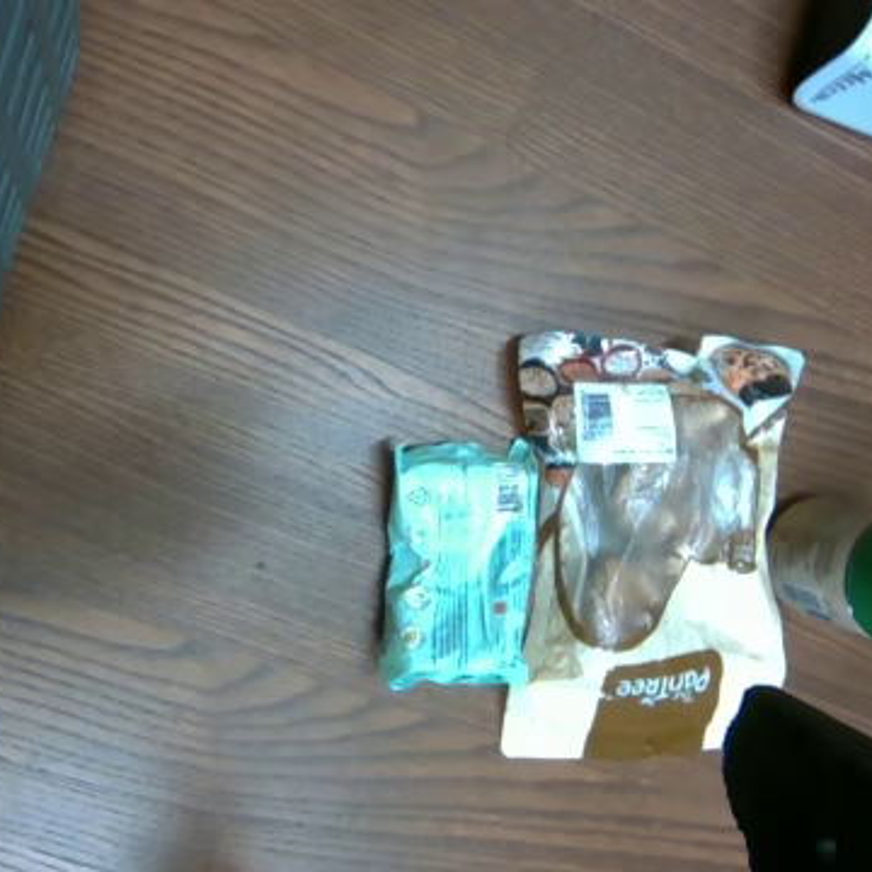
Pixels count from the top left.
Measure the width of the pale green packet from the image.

0.069 metres.

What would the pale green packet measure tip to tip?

0.115 metres.

